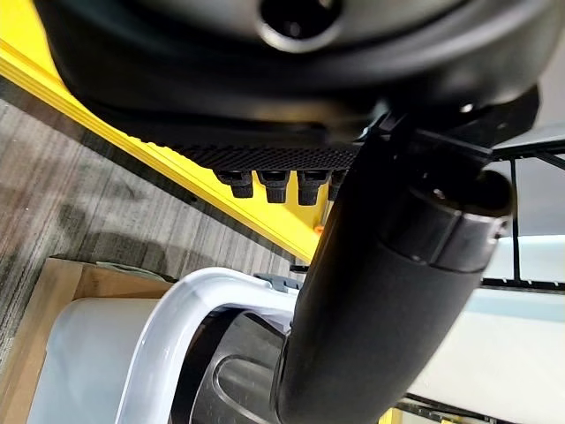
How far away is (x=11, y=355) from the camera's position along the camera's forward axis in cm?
40.2

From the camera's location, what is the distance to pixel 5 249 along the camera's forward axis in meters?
0.41

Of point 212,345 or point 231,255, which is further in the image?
point 231,255

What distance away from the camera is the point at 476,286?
67 millimetres

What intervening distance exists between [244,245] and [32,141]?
54.6 centimetres

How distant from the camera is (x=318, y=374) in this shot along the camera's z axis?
0.08 meters

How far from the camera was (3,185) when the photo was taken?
0.42m

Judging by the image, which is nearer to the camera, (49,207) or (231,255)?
(49,207)

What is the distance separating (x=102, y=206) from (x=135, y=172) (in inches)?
3.91

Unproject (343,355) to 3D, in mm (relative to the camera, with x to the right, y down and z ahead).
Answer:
(14, 38, 76)

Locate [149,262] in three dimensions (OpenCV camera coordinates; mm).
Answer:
(-332, 89, 606)

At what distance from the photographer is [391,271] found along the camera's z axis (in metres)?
0.06

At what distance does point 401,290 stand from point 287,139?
0.153 feet

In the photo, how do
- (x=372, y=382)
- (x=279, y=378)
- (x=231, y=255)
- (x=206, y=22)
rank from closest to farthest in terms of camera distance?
1. (x=206, y=22)
2. (x=372, y=382)
3. (x=279, y=378)
4. (x=231, y=255)

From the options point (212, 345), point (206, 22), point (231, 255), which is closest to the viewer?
point (206, 22)

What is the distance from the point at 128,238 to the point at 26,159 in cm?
21.4

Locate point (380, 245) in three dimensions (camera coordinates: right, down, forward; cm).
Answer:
(2.0, 0.5, 6.2)

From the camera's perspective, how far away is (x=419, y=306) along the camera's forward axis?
0.06 metres

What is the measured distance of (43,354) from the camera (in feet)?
1.16

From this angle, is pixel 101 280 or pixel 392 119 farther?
pixel 101 280

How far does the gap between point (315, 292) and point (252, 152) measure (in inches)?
1.89

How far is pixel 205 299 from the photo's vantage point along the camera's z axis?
0.20m

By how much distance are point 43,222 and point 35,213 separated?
18 millimetres
